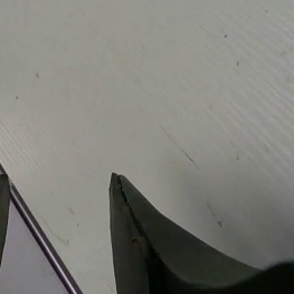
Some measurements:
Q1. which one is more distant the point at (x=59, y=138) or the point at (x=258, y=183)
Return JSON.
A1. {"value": "point at (x=59, y=138)"}

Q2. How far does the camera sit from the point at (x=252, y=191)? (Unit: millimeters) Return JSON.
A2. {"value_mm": 255}

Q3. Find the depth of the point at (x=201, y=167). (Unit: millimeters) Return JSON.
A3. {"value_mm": 271}

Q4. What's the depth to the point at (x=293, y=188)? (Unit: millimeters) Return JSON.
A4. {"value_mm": 241}

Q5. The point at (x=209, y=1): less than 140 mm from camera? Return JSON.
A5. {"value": false}

